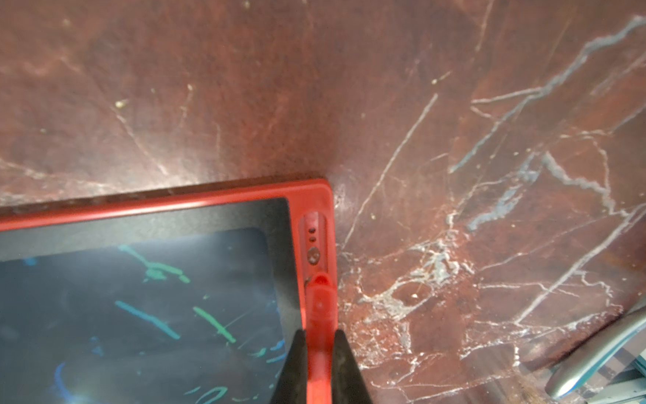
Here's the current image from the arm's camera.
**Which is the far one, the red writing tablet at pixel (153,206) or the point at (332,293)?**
the point at (332,293)

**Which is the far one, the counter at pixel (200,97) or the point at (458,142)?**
the point at (458,142)

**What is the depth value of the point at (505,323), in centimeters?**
15.4 cm

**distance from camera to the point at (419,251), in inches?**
4.4 in

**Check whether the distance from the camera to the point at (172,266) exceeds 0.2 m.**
no

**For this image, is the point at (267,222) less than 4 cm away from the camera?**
no

